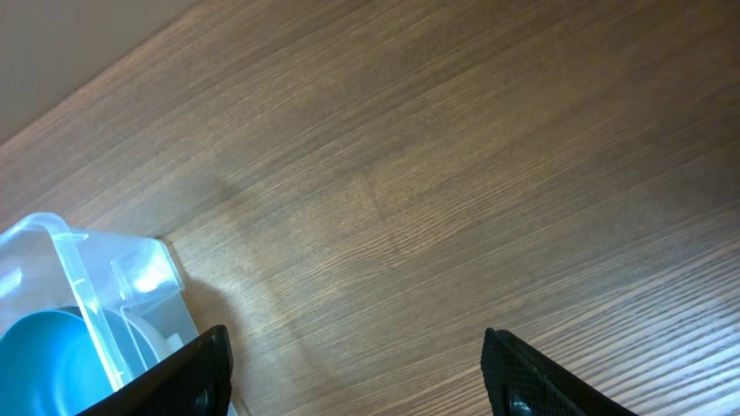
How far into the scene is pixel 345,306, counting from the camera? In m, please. approximately 0.387 metres
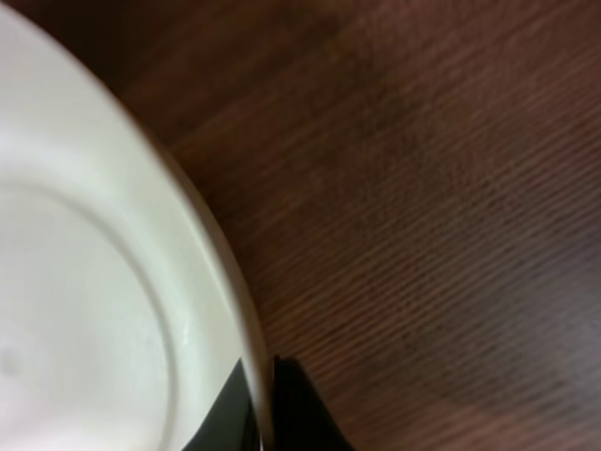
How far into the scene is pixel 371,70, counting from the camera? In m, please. approximately 0.116 metres
